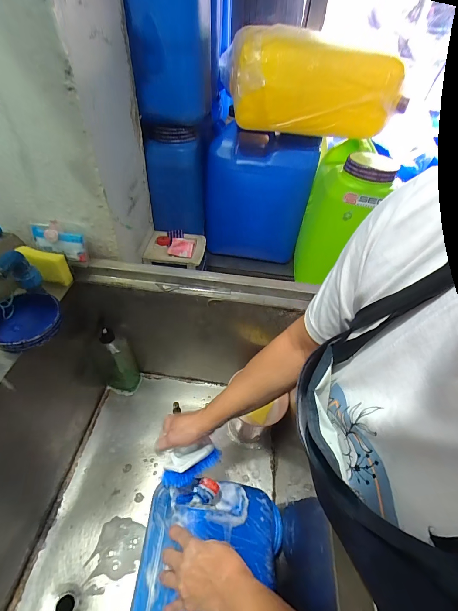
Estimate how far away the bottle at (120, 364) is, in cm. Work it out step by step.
Endpoints: (108, 326), (120, 393)
Actual size ≈ 18.3 cm
Size in pixels = √((120 − 108)² + (393 − 326)²) = 68 px
Focal length ≈ 280 px
Depth = focal length × actual size / size in pixels = 280 × 18.3 / 68 = 75.4 cm
